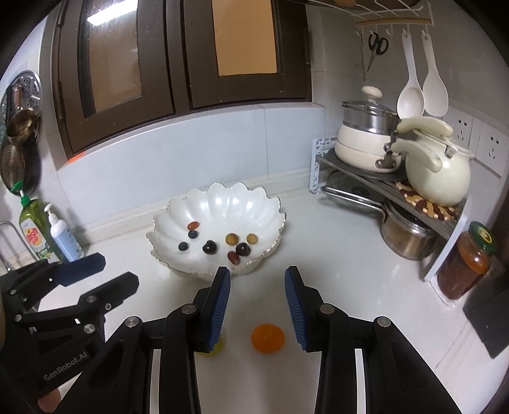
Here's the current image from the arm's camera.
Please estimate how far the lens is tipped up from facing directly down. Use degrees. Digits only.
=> 56
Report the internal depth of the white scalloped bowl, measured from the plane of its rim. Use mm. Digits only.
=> 59
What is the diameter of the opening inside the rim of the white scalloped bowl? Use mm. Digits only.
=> 266
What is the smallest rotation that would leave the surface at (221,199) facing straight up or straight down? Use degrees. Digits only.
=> 51
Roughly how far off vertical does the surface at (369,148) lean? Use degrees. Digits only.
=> 15
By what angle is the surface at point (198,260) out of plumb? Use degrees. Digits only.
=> 87
